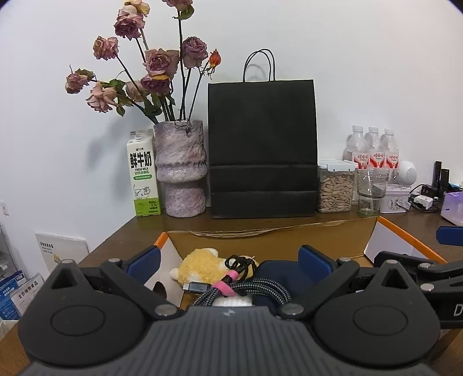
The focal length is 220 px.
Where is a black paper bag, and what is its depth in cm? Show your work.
Position in the image: (262, 150)
Edge pixels: (208, 135), (316, 131)
Apparent span = √((316 - 208)² + (135 - 131)²) = 108 px
Physical span ≈ 25.0 cm
Distance from the camera = focal length × physical span / apparent span = 220 × 25.0 / 108 = 50.9 cm
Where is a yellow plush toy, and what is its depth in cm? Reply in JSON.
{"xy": [200, 266], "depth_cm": 23.7}
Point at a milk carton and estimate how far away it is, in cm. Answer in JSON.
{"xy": [143, 173], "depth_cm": 54.1}
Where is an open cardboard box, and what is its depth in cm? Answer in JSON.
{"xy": [289, 240], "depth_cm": 29.0}
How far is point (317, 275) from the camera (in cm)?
10.8
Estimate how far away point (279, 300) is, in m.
0.159
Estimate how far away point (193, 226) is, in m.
0.490
